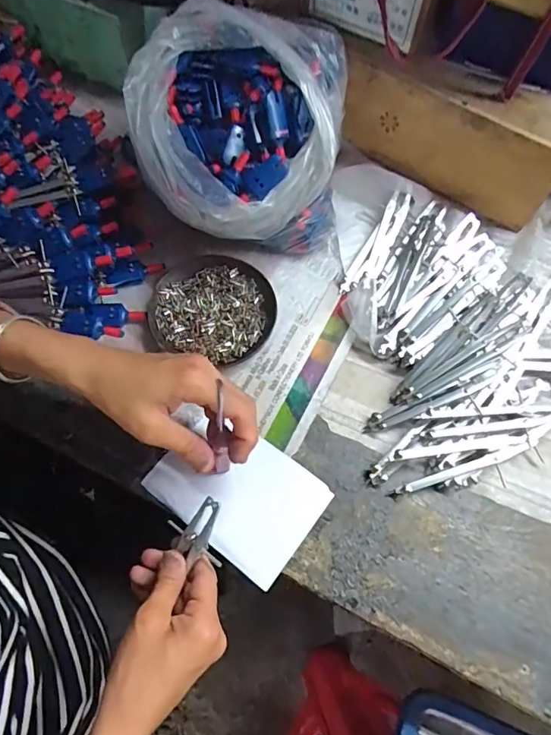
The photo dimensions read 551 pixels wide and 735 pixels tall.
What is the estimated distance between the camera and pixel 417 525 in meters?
0.394

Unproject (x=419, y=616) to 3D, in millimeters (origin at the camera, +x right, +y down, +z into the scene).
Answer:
(111, 193, 367)

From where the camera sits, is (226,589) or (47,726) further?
(226,589)

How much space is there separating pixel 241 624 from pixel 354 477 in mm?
643

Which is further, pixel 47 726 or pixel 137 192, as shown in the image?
pixel 137 192

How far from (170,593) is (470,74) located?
49.3cm

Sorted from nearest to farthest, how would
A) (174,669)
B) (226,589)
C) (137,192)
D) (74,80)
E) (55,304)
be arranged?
(174,669) → (55,304) → (137,192) → (74,80) → (226,589)

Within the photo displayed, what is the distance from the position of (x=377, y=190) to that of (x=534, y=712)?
1.539 ft

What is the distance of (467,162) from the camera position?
1.563ft

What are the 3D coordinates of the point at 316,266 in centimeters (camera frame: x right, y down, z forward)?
(4.2, -10.2, 48.6)

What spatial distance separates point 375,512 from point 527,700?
0.167 meters

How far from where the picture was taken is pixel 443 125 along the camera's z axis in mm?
464

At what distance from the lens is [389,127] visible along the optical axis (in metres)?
0.498

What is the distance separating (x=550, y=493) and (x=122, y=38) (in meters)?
0.624

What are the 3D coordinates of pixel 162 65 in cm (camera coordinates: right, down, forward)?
(-10.0, -26.7, 42.4)

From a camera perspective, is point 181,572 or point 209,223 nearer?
point 181,572

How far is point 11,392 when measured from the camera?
0.407m

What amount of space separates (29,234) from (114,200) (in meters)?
0.084

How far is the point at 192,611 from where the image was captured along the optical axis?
32.3 centimetres

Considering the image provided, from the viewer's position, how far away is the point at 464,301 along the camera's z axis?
0.442 m

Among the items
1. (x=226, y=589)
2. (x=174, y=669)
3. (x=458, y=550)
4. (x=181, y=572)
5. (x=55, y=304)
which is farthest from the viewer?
(x=226, y=589)

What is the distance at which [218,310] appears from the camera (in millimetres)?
452

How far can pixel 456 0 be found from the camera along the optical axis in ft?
1.322
